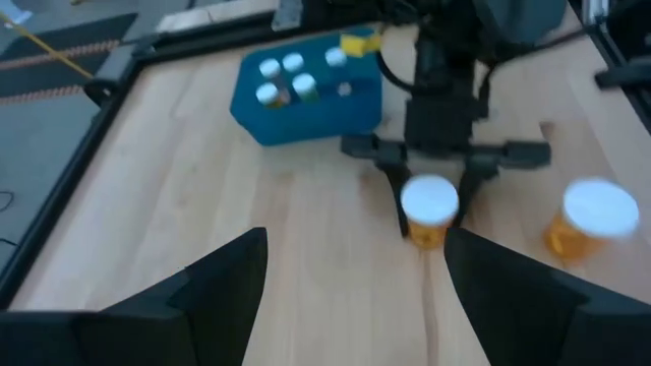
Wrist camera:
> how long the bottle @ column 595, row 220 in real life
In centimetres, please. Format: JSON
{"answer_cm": 7.2}
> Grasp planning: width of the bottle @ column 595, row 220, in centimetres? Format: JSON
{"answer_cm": 4.9}
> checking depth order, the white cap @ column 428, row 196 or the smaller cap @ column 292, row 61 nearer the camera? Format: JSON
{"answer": "white cap"}
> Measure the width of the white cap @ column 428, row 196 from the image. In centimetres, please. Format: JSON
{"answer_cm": 4.6}
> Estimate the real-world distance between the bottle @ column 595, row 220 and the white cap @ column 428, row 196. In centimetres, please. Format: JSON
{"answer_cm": 11.5}
